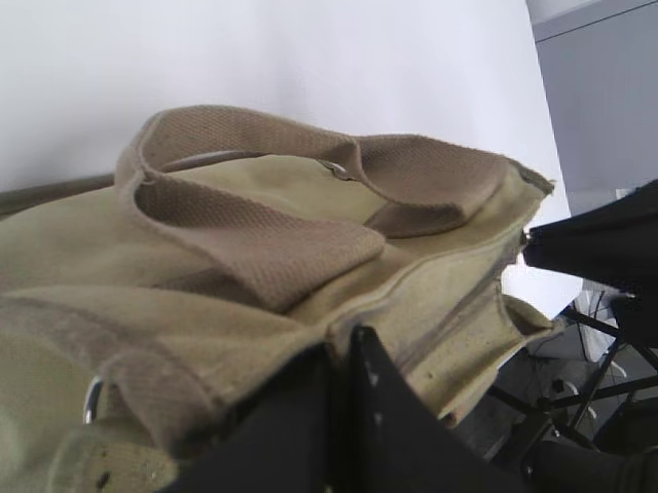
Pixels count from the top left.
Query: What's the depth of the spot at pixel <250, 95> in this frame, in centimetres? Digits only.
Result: 35.2
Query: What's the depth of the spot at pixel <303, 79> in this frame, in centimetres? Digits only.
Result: 38.4
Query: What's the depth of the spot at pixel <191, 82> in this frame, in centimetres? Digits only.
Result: 32.3
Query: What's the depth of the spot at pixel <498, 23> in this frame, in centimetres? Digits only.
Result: 57.5
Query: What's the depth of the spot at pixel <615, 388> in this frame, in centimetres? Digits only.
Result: 161.3
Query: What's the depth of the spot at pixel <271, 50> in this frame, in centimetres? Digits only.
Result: 36.6
